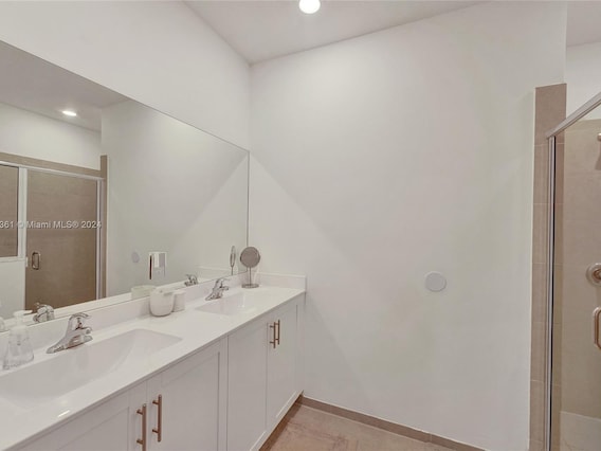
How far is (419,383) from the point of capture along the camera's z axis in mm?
1829

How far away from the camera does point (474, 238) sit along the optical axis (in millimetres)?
1719

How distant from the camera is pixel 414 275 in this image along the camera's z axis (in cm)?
185

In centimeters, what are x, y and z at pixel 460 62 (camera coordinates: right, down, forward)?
(98, -100, 175)

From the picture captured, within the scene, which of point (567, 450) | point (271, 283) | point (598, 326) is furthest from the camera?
point (271, 283)

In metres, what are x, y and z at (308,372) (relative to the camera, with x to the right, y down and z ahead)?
(0.06, 1.09, 2.14)

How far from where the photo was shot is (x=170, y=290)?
160cm

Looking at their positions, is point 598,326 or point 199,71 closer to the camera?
point 598,326

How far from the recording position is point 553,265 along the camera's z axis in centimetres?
152

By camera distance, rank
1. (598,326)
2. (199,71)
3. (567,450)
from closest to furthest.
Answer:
(598,326) < (567,450) < (199,71)

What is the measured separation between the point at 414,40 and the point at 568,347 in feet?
6.41

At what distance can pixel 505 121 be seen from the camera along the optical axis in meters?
1.66

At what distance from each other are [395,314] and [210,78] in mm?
2045

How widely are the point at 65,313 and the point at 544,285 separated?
238 cm

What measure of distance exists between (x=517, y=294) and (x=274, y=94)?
216cm

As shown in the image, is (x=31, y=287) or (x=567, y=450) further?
(x=567, y=450)

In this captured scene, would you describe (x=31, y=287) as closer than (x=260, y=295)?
Yes

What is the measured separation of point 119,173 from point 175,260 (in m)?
0.61

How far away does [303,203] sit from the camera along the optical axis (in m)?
2.17

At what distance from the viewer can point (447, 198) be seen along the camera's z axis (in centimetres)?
178

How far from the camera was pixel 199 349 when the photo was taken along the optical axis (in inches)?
46.5

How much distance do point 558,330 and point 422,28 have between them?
6.36ft

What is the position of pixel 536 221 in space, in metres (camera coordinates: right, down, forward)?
(1.32, -0.02, 1.59)
